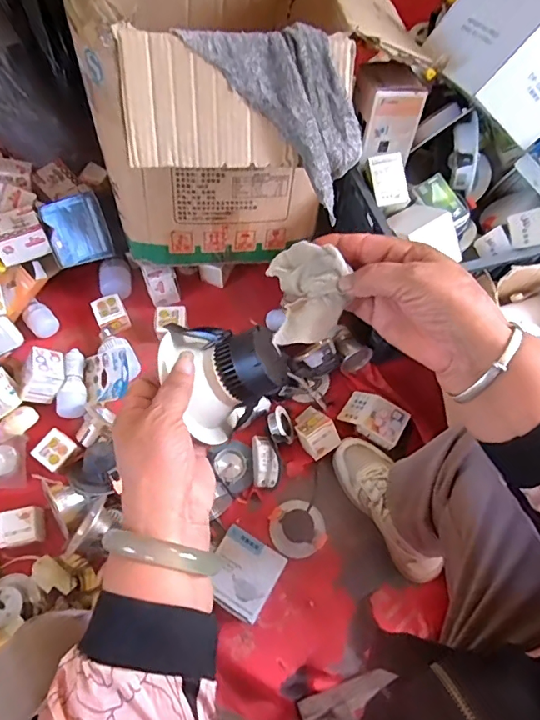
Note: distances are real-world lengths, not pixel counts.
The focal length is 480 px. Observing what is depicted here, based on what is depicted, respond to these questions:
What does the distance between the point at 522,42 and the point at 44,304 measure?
0.873 meters

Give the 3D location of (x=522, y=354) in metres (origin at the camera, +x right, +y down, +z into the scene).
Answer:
(0.157, -0.003, 0.301)

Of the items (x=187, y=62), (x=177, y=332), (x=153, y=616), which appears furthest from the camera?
(x=187, y=62)

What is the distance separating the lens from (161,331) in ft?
2.923

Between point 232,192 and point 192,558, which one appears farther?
point 232,192

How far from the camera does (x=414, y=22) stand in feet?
4.394

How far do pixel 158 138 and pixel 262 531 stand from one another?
598mm

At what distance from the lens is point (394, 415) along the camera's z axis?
2.711ft

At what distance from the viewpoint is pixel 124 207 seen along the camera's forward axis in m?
0.767

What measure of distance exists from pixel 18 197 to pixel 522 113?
84.2cm

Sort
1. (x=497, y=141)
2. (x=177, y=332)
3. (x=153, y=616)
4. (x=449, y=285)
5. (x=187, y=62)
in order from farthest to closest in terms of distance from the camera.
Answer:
(x=497, y=141) > (x=187, y=62) > (x=177, y=332) > (x=449, y=285) > (x=153, y=616)

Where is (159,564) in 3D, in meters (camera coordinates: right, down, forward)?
(-0.066, 0.121, 0.287)

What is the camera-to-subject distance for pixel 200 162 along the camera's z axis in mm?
632

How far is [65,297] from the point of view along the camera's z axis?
937mm

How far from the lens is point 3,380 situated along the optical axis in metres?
0.816

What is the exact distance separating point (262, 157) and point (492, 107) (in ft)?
1.089

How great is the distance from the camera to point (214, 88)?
0.600 meters

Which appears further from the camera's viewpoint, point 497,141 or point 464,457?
point 497,141

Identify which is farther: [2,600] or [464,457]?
[2,600]

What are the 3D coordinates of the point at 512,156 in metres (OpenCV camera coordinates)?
(0.414, -0.347, 0.825)

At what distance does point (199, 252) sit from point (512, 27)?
0.547 metres

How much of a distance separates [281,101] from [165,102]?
0.143 m

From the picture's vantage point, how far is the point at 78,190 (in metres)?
1.034
